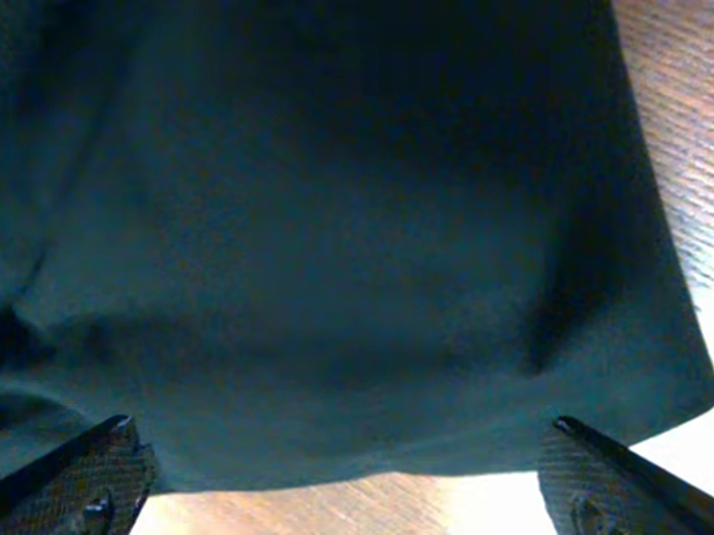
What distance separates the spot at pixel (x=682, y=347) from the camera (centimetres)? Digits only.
14.0
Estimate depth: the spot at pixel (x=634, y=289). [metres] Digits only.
0.138
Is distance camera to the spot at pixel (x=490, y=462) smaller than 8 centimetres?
Nope
